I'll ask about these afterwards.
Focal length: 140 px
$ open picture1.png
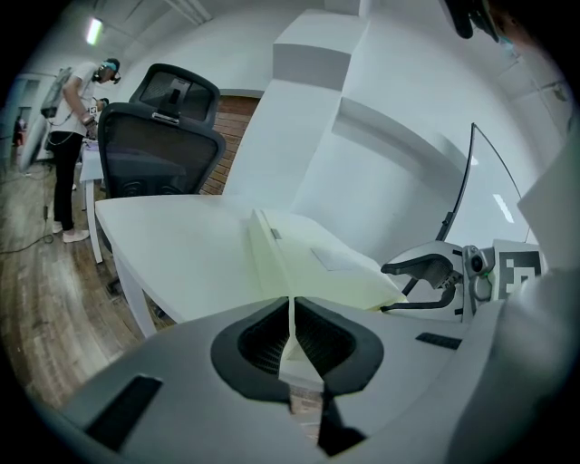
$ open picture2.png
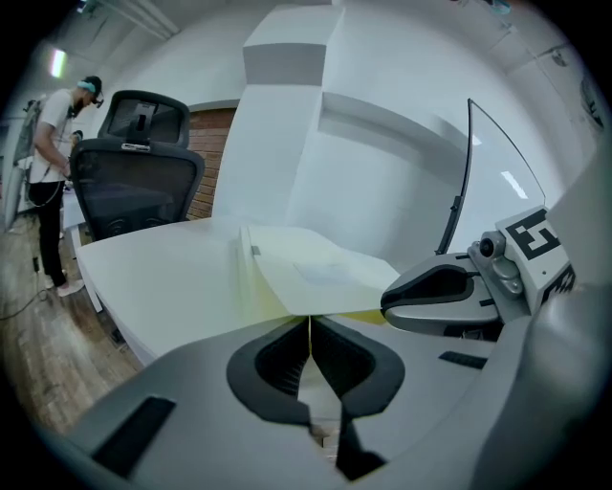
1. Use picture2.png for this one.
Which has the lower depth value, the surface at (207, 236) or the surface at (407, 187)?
the surface at (207, 236)
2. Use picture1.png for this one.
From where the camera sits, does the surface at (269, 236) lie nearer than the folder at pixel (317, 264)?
no
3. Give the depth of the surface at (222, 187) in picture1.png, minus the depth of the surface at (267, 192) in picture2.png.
11.6 inches
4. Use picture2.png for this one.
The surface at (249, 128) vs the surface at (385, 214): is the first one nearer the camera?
yes
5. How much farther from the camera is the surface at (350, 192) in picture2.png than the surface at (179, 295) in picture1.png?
24.9 inches
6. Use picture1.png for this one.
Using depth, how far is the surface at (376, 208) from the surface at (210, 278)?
approx. 34.2 inches
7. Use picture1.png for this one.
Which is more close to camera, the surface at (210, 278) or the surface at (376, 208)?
the surface at (210, 278)
